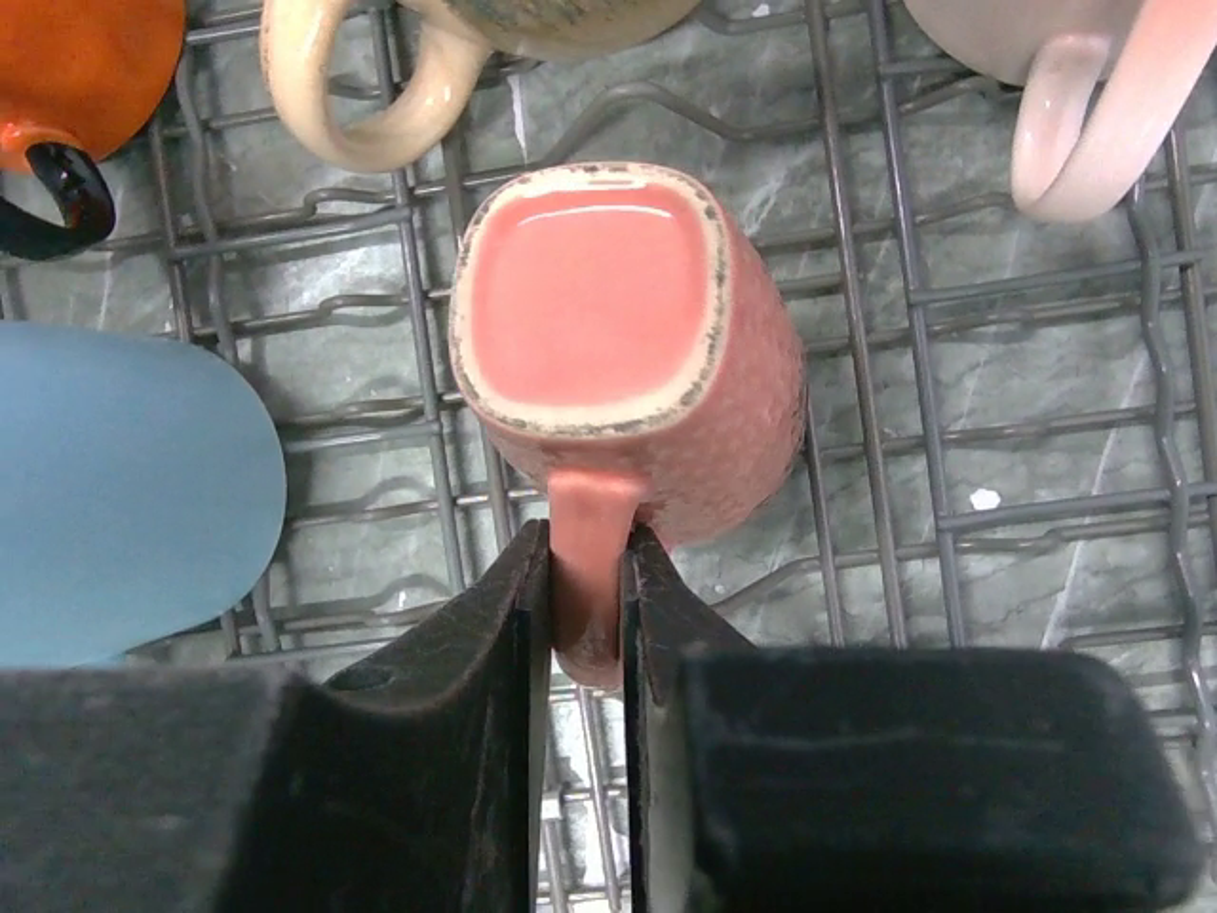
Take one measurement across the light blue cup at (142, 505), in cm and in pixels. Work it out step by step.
Actual size ≈ 7.4 cm
Opposite edges: (142, 337), (142, 641)
Size in pixels = 641 - 337 = 304 px
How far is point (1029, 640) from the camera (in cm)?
20.2
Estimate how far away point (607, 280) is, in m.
0.111
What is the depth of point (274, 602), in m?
0.220
